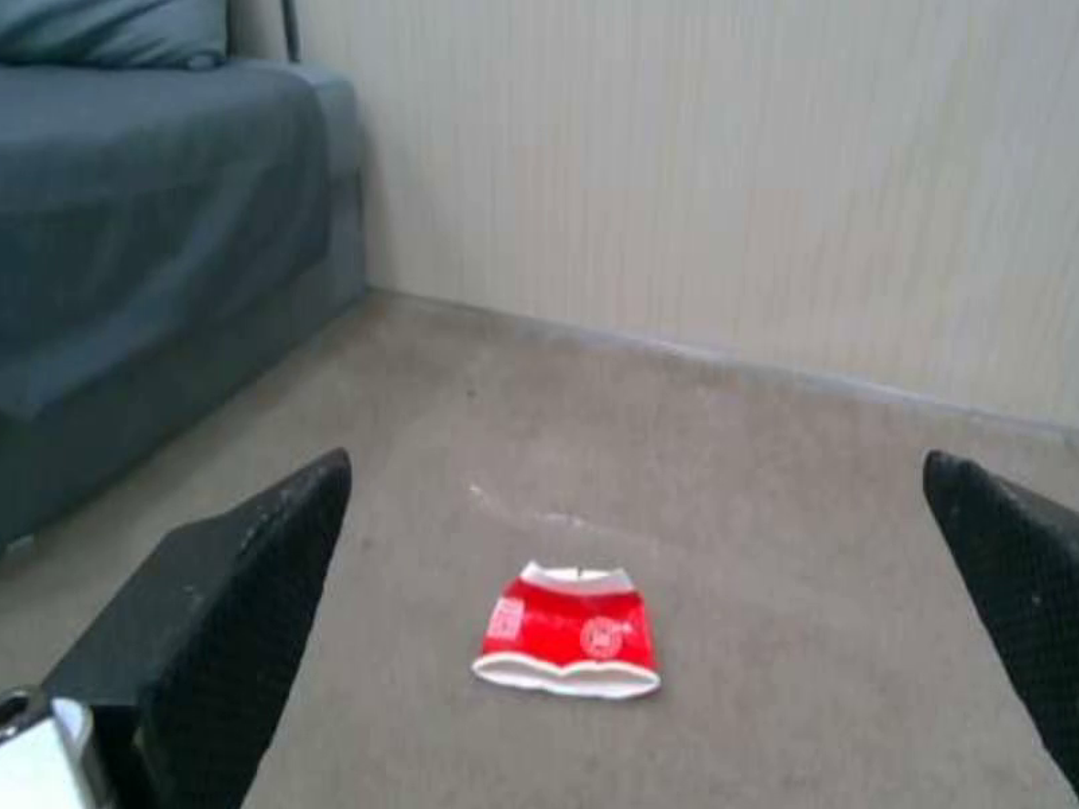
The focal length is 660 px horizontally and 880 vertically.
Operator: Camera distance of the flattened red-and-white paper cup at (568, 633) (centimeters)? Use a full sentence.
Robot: The z-distance from the camera to the flattened red-and-white paper cup at (568, 633) is 62 centimeters.
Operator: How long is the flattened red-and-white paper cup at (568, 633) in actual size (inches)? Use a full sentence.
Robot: At its longest, the flattened red-and-white paper cup at (568, 633) measures roughly 6 inches.
